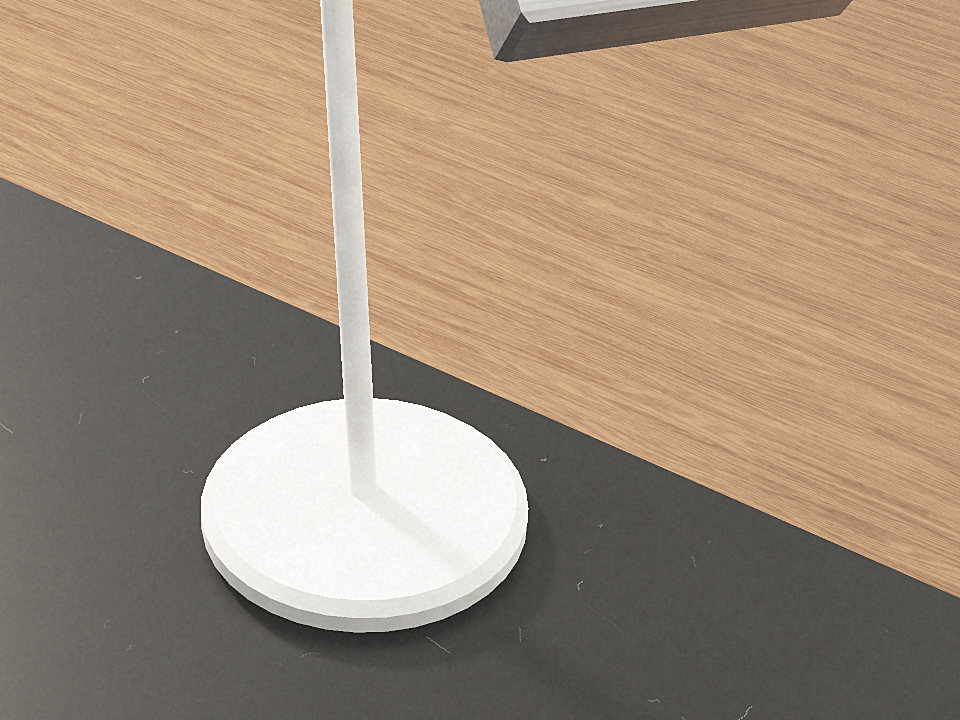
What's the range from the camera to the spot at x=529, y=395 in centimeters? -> ~232 cm
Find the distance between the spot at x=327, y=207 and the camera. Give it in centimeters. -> ~260 cm
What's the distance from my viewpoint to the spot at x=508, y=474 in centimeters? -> ~91 cm
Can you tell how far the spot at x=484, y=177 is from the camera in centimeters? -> ~267 cm
